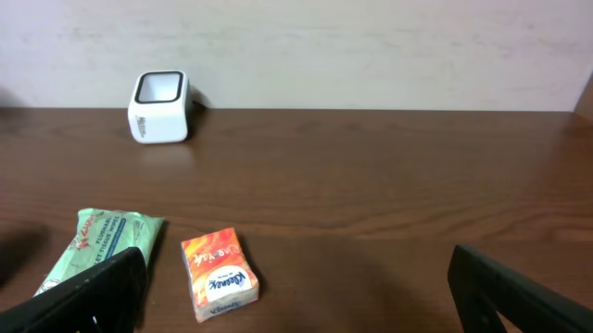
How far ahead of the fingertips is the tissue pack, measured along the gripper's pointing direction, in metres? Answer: The tissue pack is 0.114 m ahead.
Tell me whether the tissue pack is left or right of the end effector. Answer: Left, judging by the image.
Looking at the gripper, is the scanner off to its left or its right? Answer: Hmm, left.
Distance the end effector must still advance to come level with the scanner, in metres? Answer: Something like 0.379 m.
